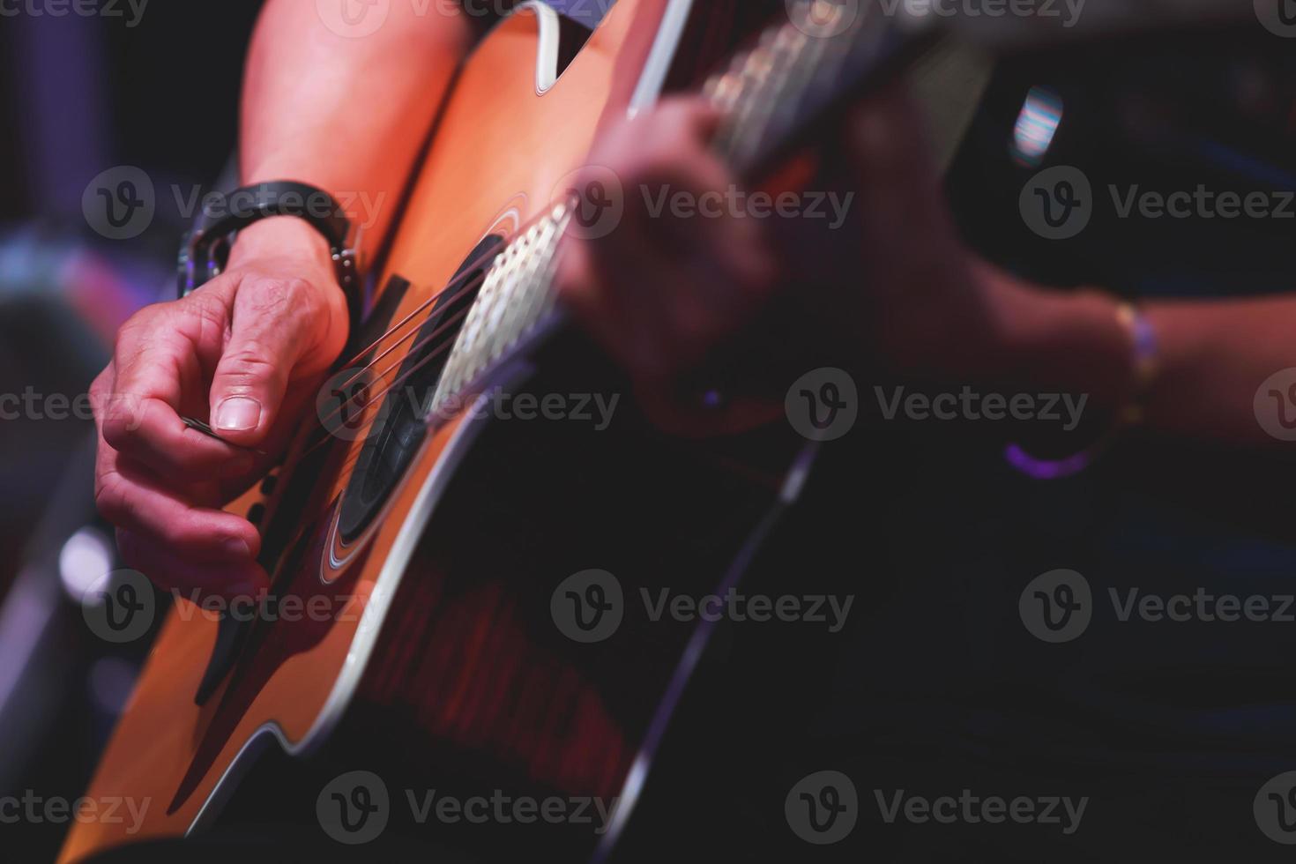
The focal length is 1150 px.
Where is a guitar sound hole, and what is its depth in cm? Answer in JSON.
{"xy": [411, 398], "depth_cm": 40.3}
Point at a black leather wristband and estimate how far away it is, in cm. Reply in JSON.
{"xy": [266, 206], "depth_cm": 51.8}
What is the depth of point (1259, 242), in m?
0.38
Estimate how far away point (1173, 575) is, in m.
0.38
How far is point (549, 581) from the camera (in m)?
0.38
